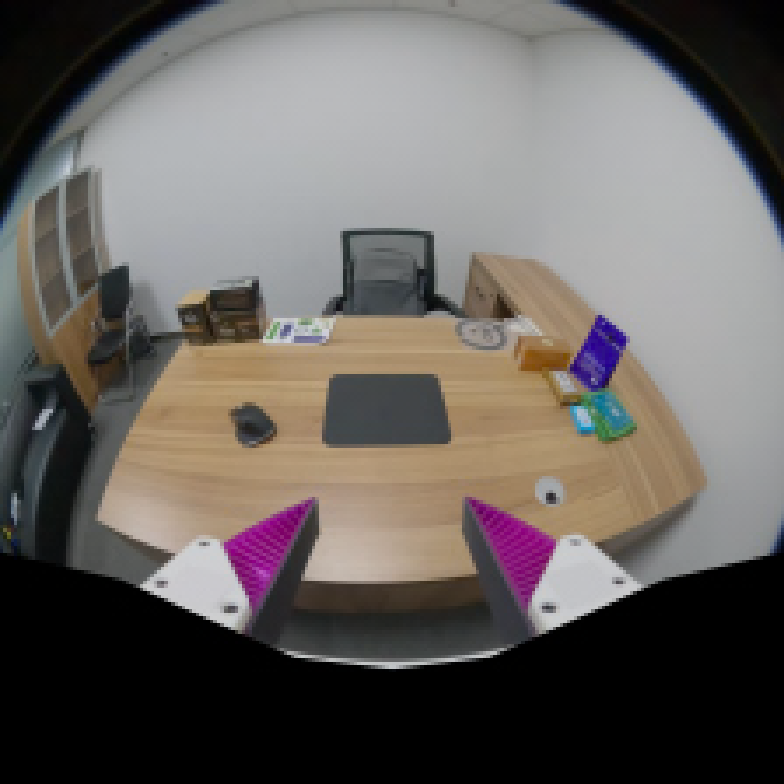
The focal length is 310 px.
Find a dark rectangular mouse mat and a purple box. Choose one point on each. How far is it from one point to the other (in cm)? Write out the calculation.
Dark rectangular mouse mat: pixel (383, 411), depth ≈ 64.5 cm
Purple box: pixel (603, 348), depth ≈ 68.3 cm
Gap across the image ≈ 61.5 cm
Depth gap = 68.3 - 64.5 = 3.8 cm
Straight-line distance = sqrt(gap across the image^2 + depth gap^2) = sqrt(61.5^2 + 3.8^2) = 61.6 cm
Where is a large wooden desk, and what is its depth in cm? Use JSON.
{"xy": [211, 491], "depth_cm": 47.1}
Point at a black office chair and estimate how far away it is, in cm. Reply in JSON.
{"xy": [386, 271], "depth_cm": 122.3}
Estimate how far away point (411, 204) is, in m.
1.63
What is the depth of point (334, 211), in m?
1.63
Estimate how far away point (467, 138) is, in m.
1.31
